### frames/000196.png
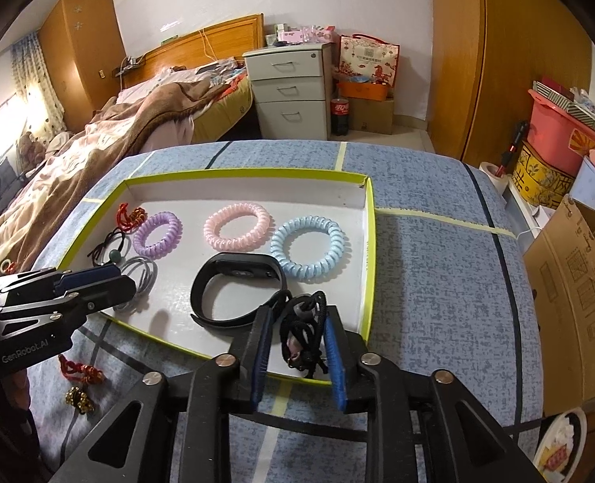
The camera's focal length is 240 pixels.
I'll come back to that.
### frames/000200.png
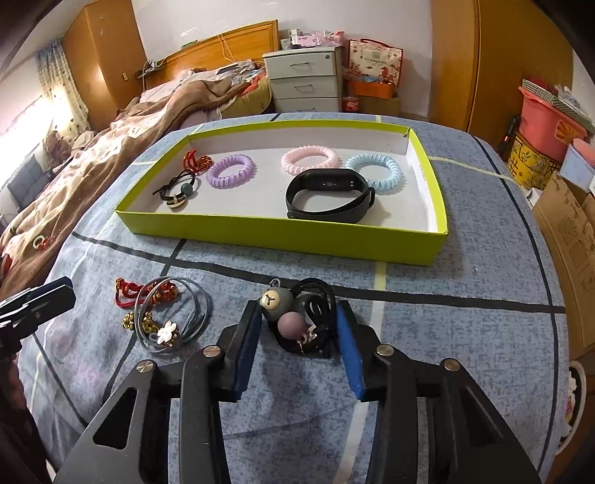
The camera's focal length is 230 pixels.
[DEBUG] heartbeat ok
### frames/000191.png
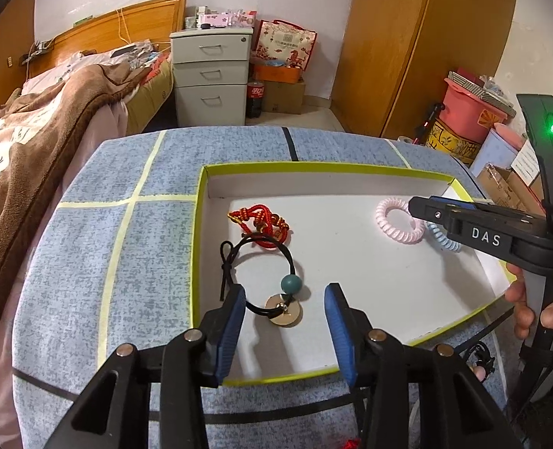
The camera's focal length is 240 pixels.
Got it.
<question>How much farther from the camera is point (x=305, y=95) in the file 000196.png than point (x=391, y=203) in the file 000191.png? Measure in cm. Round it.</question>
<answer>87 centimetres.</answer>
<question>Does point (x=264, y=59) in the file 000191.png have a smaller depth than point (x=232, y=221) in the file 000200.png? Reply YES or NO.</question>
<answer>NO.</answer>
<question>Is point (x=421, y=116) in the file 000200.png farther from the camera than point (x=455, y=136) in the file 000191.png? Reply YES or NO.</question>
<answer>YES.</answer>
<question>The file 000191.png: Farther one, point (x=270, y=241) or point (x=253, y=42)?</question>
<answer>Point (x=253, y=42).</answer>
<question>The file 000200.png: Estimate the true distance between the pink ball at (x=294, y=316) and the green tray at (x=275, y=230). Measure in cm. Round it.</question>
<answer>Approx. 5 centimetres.</answer>
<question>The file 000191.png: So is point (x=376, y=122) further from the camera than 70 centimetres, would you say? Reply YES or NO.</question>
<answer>YES.</answer>
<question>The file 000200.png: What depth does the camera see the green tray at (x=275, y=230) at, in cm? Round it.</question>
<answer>Approx. 14 centimetres.</answer>
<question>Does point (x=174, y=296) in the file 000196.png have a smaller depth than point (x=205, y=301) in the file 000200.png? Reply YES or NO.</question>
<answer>NO.</answer>
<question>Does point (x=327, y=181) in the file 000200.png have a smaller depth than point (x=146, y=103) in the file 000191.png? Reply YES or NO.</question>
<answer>YES.</answer>
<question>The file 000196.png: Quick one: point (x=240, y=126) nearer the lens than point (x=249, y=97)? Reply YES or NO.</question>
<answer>NO.</answer>
